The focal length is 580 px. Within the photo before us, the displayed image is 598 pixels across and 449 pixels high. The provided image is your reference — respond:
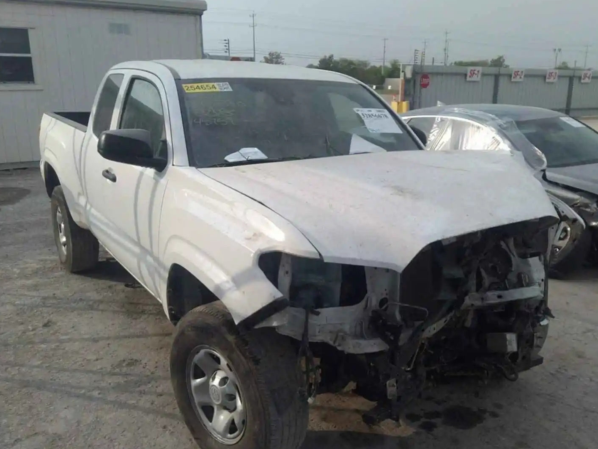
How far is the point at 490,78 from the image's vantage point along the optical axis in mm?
26209

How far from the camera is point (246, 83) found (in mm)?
3917

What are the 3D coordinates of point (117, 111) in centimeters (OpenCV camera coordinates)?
(-134, -83, 441)

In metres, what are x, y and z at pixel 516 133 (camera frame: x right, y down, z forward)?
(2.46, -1.03, 6.41)

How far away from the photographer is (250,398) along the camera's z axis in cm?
261

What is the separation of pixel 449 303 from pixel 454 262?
222 mm

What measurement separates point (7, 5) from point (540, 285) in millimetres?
12198

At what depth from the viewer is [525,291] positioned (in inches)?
122

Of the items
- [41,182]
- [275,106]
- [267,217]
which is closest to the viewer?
[267,217]

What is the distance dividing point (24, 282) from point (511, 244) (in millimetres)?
4664

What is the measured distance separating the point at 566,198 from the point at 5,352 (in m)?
5.31

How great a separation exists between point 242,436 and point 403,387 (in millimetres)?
809

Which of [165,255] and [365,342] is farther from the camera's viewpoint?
[165,255]

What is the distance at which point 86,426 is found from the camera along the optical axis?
135 inches

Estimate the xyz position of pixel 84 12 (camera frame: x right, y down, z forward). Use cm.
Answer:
(-449, -446, 1266)

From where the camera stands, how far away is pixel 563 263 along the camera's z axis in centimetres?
574

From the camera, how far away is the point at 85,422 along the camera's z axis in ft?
11.3

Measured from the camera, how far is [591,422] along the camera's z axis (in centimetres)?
335

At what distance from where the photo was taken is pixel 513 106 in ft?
23.9

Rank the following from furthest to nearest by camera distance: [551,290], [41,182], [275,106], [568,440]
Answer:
[41,182] → [551,290] → [275,106] → [568,440]

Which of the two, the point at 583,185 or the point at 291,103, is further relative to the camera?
the point at 583,185

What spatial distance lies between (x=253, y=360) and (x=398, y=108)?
62.1 feet

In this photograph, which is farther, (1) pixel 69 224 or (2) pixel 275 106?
(1) pixel 69 224
